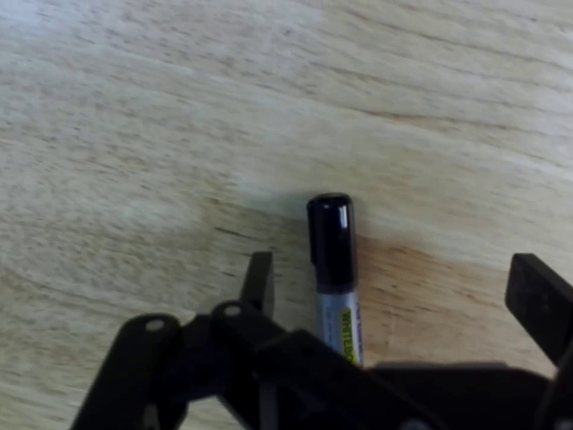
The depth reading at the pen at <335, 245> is 175 mm.
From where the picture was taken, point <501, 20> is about 171 mm away.
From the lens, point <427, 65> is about 176 mm away.
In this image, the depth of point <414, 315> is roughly 193 mm.
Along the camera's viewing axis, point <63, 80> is 187 mm out.
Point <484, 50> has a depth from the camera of 173 mm.
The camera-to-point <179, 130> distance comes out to 187 mm.
